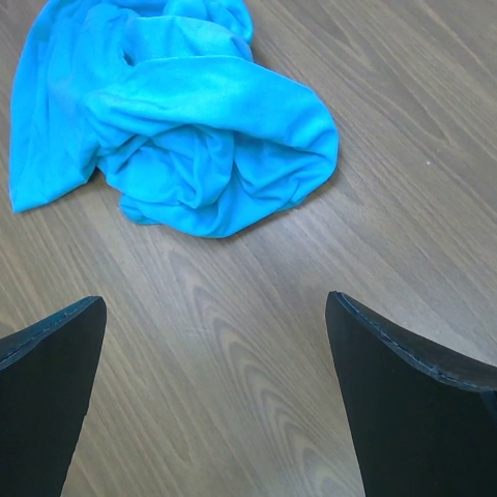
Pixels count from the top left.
In this image, how far are the gripper's fingertips from the cloth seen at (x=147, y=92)?
181 mm
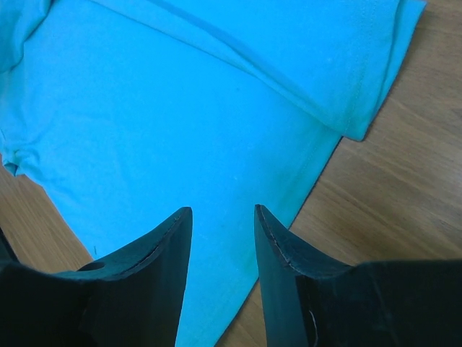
In this image, how far are the gripper's fingertips from the cloth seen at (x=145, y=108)?
184 mm
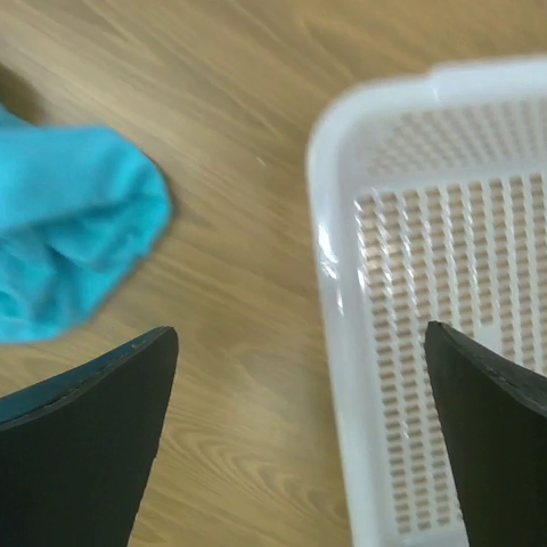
In this image, how far are the gripper's fingertips from the cloth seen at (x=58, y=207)?
156 mm
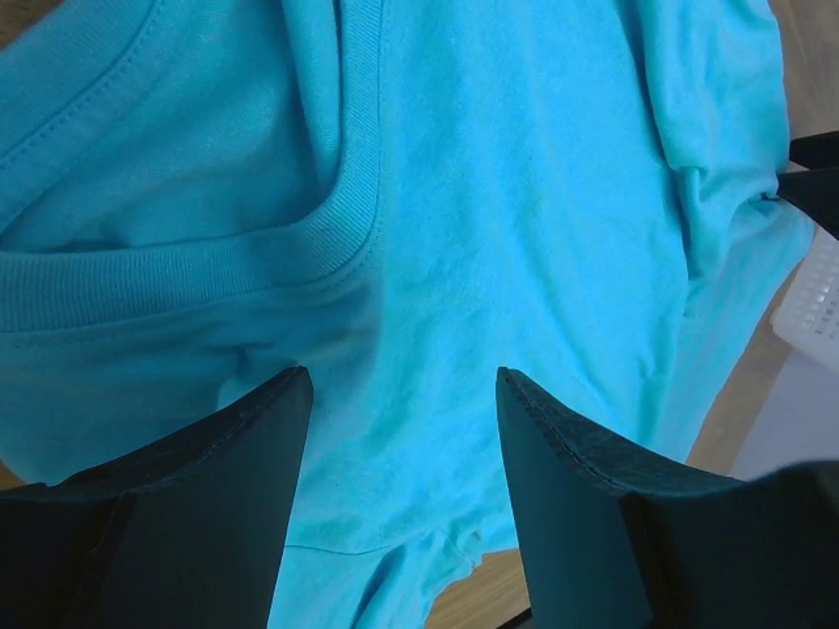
In this image, how far are the gripper's fingertips from the cloth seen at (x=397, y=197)?
57 mm
